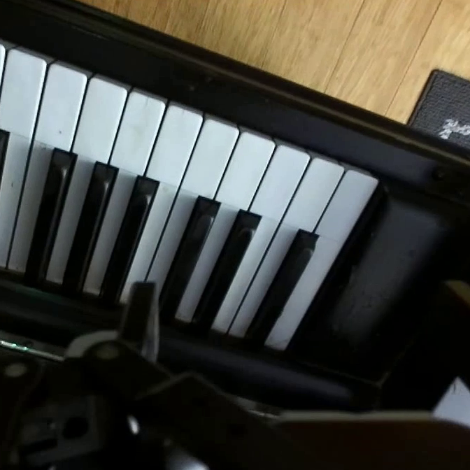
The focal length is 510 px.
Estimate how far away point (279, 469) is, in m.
0.07
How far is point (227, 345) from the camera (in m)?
0.37
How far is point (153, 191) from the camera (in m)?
0.32
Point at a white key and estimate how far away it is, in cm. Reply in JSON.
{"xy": [355, 189], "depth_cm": 32.4}
